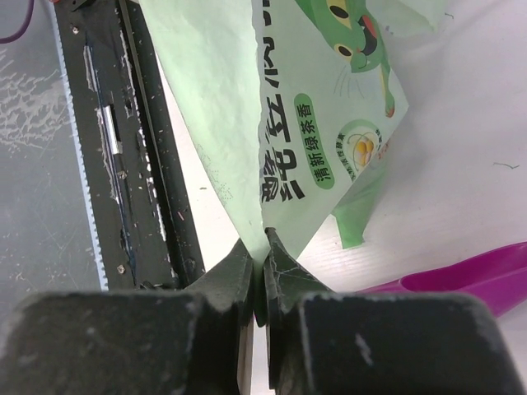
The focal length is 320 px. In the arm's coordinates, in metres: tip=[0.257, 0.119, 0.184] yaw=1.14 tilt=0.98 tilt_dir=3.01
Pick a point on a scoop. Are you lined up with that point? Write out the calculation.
Scoop: at (492, 276)
Spot straight below the gripper: (333, 220)
Gap right in the image ≈ 0.121 m
Gap up in the image ≈ -0.037 m
Image right, in the arm's axes = (cos(yaw), sin(yaw)) = (cos(1.14), sin(1.14)) = (0.418, 0.909)
Image up, in the arm's axes = (-sin(yaw), cos(yaw)) = (-0.909, 0.418)
Move = gap right * image right + gap up * image up = 0.121 * (0.418, 0.909) + (-0.037) * (-0.909, 0.418) = (0.084, 0.095) m
Goal = tip + move = (0.257, 0.119) + (0.084, 0.095) = (0.341, 0.214) m
Distance to move = sqrt(0.084^2 + 0.095^2) = 0.127 m
Lined up (within 0.02 m)? 0.127 >= 0.02, so no
